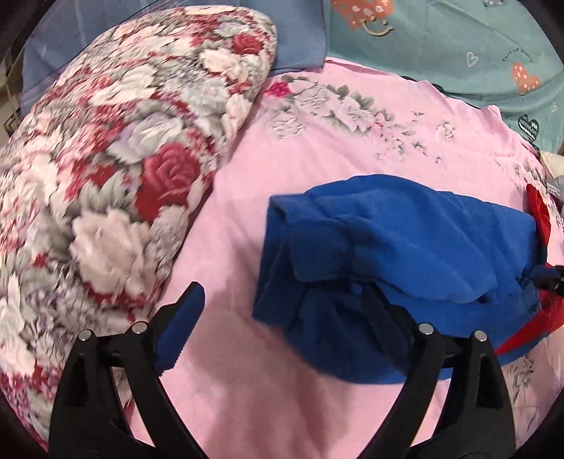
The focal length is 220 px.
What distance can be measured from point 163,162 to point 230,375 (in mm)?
179

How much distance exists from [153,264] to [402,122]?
0.416m

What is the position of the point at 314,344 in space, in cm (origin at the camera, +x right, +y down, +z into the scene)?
(2.3, 8.2, 13.1)

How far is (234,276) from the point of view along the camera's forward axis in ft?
0.606

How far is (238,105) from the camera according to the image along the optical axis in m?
0.248

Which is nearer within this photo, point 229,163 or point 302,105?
point 229,163

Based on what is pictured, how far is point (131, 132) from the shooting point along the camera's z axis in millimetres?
140

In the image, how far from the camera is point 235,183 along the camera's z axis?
0.242m

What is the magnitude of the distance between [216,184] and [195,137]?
5.9 centimetres

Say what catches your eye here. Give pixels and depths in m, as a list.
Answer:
- large rose-patterned rolled quilt (116, 170): 0.126 m
- pink floral sheet (335, 148): 0.273 m
- blue pillow (300, 39): 0.347 m

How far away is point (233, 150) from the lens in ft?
0.915

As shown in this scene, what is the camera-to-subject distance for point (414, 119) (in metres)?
0.312

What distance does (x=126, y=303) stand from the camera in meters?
0.121

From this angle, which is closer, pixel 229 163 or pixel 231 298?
pixel 231 298

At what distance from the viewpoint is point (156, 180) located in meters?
0.153

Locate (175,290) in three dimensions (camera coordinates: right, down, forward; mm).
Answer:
(-96, 58, 173)

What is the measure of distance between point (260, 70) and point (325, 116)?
0.137 meters

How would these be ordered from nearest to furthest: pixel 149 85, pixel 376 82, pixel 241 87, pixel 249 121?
pixel 149 85 → pixel 241 87 → pixel 249 121 → pixel 376 82
